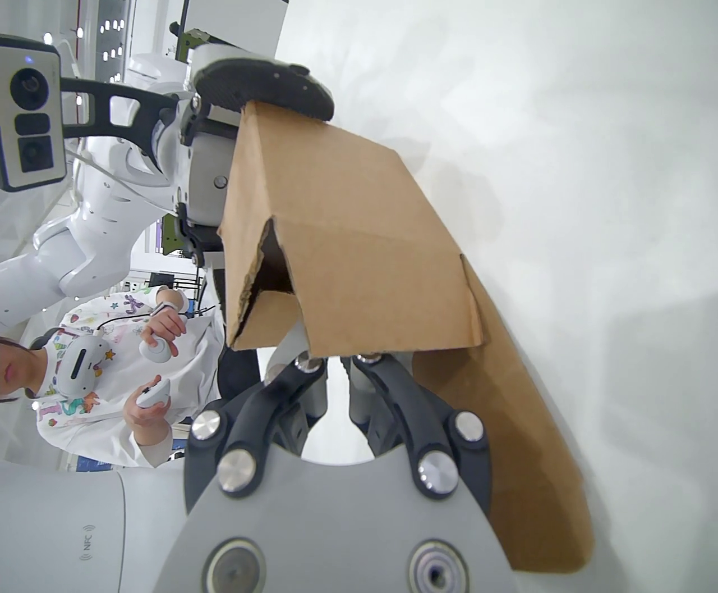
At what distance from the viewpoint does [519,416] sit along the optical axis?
8.4 centimetres

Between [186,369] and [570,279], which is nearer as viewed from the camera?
[570,279]

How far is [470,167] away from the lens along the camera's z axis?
0.11 metres

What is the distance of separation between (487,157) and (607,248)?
5.4cm

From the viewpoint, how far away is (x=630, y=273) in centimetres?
6.3

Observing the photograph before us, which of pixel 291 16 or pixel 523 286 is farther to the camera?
pixel 291 16

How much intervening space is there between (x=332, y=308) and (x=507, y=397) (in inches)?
2.63

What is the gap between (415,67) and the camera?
0.14 meters

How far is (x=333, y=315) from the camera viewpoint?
80mm

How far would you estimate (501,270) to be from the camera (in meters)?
0.09

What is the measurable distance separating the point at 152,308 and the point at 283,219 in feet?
3.01

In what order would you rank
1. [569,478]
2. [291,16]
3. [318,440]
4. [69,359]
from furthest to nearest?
[69,359] > [291,16] > [318,440] > [569,478]

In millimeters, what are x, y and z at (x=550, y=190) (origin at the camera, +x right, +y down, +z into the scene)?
(62, -29, 81)

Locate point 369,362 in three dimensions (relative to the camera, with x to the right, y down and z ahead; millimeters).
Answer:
(5, 25, 82)

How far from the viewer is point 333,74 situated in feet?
0.74

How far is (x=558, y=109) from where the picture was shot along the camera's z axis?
0.08 m

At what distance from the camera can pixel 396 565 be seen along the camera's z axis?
4.5cm

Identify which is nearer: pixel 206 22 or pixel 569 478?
pixel 569 478

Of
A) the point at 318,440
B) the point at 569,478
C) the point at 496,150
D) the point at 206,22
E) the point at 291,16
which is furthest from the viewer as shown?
the point at 206,22

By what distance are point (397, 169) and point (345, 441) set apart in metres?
0.17

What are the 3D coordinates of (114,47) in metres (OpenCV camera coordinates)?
(-4.298, -4.189, 4.263)

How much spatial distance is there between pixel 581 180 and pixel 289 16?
0.48 m

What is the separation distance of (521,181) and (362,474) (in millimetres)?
101
